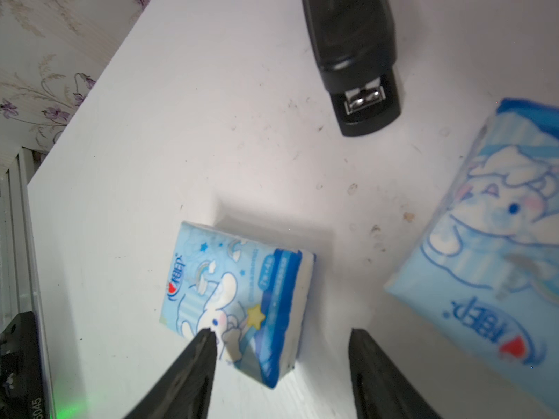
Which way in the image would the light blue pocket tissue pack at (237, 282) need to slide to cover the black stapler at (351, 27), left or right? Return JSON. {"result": "right"}
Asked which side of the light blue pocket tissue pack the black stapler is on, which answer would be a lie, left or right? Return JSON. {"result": "left"}
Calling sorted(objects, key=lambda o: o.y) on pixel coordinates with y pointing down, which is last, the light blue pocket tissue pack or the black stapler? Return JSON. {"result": "the light blue pocket tissue pack"}
